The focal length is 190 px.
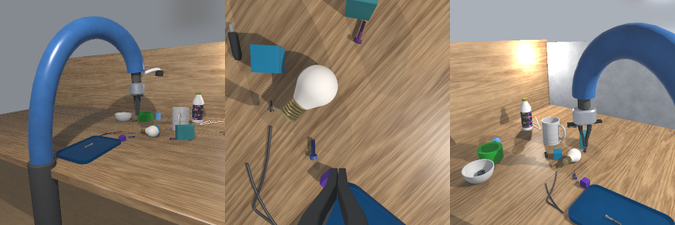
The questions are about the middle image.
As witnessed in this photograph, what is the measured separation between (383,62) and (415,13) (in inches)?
3.02

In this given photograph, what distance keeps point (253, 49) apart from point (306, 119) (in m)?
0.117

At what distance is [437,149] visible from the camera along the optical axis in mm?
291

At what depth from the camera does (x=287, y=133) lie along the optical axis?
288mm

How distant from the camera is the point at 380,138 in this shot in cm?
28.9

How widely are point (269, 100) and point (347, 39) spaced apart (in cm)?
14.3

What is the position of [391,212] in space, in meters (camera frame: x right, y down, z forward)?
(0.092, 0.170, 0.314)

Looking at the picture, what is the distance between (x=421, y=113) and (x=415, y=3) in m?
0.153

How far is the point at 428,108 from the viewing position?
27.8 cm

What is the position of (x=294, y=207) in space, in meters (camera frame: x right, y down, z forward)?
(-0.071, 0.159, 0.314)

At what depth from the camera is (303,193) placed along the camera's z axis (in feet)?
1.012

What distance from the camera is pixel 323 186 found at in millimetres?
279

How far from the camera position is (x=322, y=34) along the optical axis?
25.9 cm

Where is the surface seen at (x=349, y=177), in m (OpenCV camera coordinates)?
(0.020, 0.106, 0.302)

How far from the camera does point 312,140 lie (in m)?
0.281

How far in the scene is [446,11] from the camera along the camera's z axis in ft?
0.826
